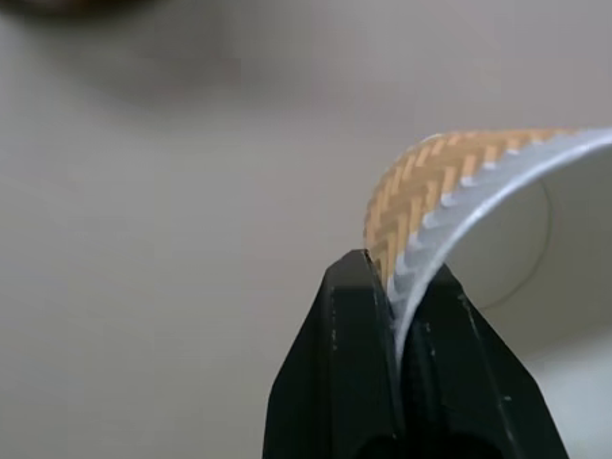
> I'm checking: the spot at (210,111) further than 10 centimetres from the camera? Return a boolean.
True
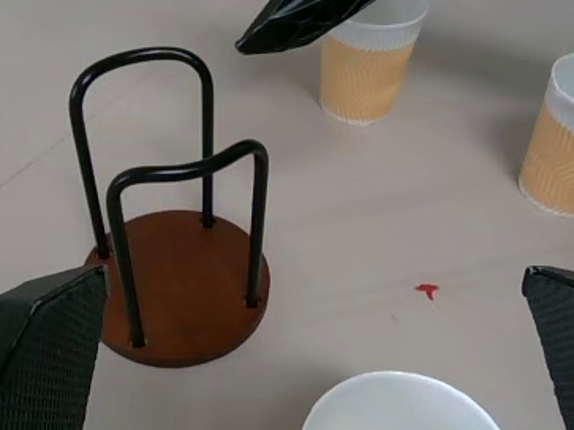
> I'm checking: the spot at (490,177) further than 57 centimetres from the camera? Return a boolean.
False
